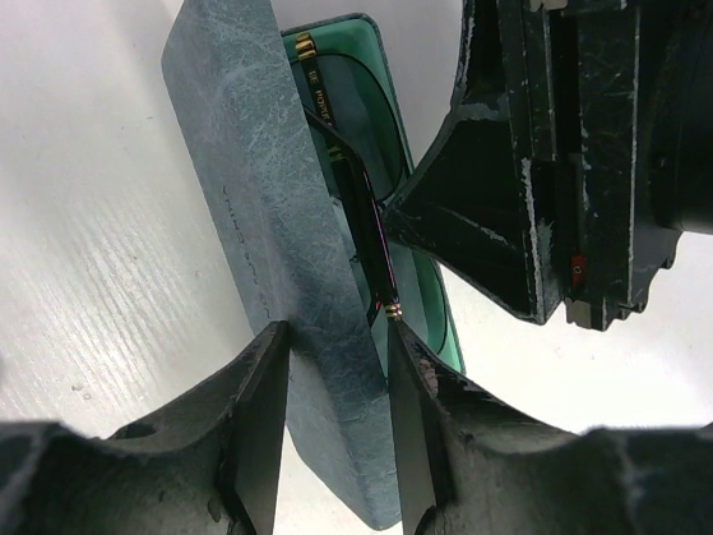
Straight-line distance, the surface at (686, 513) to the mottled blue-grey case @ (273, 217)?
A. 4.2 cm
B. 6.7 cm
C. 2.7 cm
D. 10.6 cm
D

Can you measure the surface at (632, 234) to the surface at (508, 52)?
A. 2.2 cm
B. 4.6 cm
B

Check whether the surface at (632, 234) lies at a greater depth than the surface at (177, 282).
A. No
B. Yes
A

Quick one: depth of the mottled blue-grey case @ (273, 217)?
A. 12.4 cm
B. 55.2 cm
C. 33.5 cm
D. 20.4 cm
A

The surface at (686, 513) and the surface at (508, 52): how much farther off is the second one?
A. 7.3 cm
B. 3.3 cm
A

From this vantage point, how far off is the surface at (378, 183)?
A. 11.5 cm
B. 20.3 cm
B

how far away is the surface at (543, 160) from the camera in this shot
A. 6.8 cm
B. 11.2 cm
B

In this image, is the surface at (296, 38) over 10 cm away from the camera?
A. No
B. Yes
B

